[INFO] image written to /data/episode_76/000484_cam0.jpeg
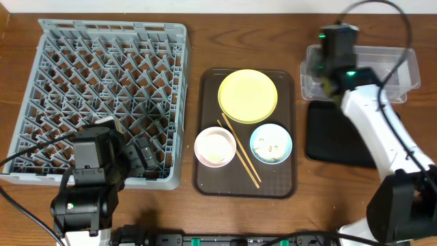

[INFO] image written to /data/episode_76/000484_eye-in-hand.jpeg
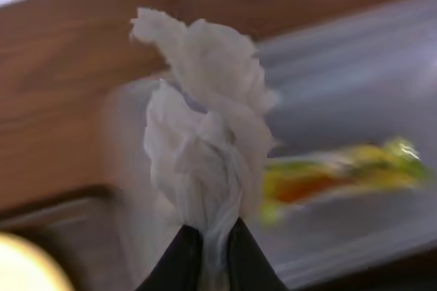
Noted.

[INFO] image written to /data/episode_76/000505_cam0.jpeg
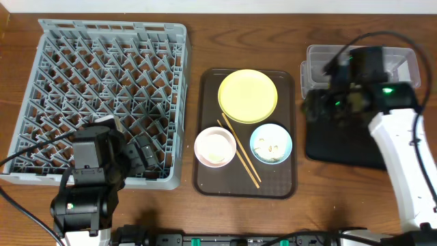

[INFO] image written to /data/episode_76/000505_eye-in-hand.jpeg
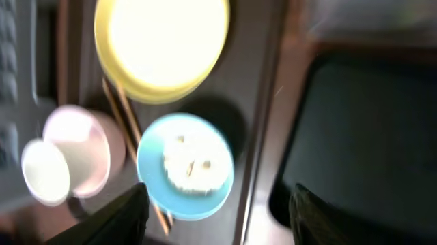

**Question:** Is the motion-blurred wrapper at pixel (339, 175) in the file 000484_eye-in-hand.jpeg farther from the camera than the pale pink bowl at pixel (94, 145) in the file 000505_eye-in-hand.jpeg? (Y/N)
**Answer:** N

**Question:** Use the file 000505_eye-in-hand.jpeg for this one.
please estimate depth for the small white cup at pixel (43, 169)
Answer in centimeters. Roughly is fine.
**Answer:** ~26 cm

